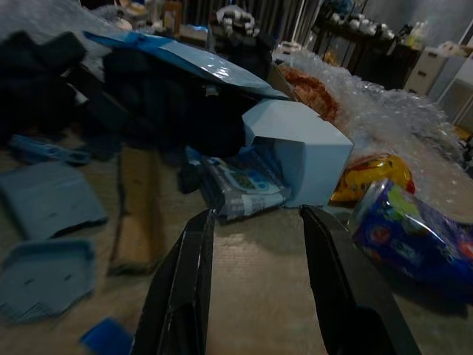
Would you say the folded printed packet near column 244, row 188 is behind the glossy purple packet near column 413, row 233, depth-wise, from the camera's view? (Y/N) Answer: Y
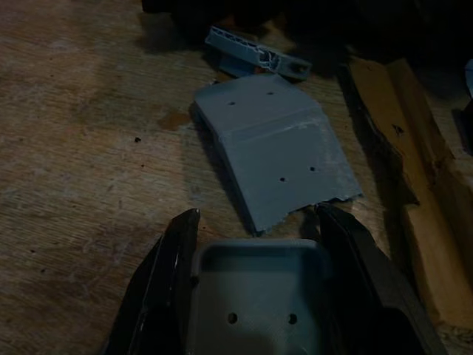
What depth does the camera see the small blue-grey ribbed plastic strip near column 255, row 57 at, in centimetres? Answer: 15.2 cm
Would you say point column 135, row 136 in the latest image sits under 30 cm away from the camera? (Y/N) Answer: Y
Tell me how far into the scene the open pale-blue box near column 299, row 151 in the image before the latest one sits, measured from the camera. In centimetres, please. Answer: 24.0 cm
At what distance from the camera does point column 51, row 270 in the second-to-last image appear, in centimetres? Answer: 17.1 cm
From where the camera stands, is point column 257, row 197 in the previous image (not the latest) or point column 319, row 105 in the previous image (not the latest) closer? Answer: point column 257, row 197 in the previous image (not the latest)
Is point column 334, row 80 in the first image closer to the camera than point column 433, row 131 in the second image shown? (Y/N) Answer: N
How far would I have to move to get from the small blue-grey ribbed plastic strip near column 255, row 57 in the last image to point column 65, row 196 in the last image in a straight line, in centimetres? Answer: 10.8 cm
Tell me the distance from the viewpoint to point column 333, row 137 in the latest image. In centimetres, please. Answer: 12.9 cm
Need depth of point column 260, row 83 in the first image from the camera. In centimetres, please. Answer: 28.2 cm
